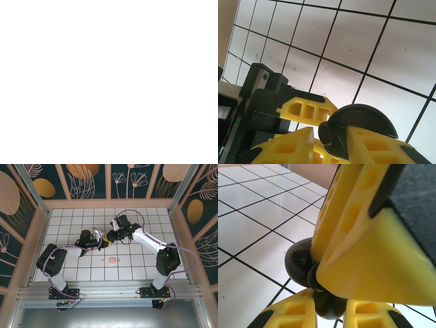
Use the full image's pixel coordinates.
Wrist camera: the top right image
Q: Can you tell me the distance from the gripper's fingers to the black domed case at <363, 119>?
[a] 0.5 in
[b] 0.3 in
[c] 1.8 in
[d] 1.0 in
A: d
